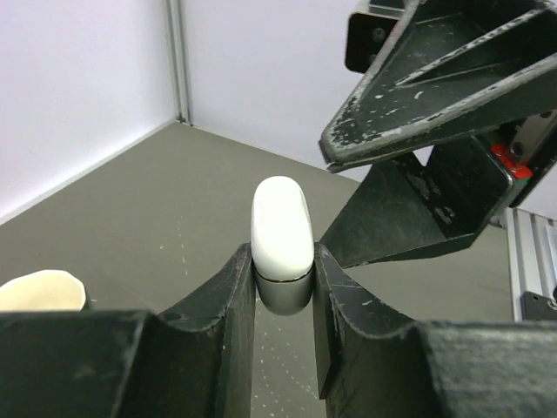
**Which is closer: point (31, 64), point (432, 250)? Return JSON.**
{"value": "point (432, 250)"}

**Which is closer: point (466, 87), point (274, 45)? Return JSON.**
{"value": "point (466, 87)"}

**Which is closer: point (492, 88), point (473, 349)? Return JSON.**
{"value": "point (473, 349)"}

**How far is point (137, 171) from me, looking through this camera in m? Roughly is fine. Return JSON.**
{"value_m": 0.62}

